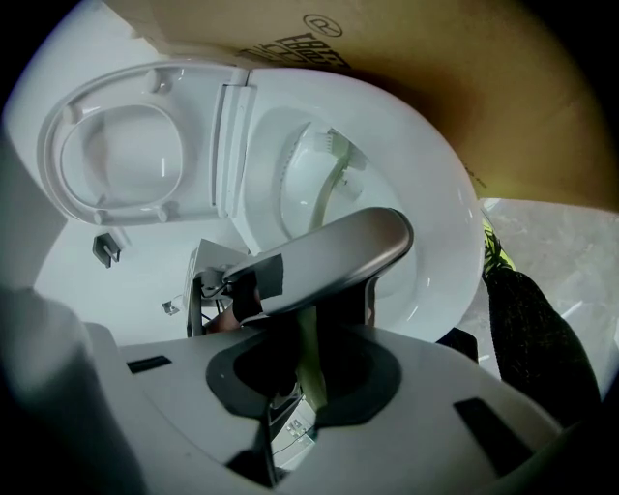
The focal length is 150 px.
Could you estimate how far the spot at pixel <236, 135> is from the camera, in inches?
Approximately 10 inches
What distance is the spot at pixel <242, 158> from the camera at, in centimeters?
Approximately 28 centimeters
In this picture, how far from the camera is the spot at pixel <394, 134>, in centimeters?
Approximately 9 centimeters
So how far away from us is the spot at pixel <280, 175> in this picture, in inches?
Approximately 15 inches
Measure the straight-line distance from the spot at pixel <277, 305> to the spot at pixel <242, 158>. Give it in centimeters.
Approximately 33 centimeters
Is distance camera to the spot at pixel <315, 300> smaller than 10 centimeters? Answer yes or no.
Yes
